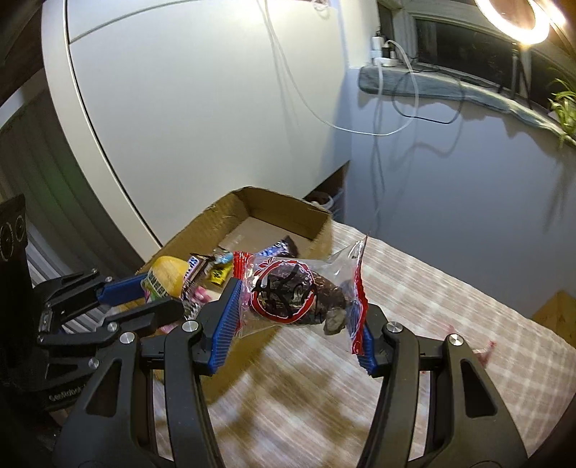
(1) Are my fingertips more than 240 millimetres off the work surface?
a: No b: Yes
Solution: a: No
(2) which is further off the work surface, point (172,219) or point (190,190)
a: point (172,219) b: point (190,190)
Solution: b: point (190,190)
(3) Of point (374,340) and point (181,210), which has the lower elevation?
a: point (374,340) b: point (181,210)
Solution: b: point (181,210)
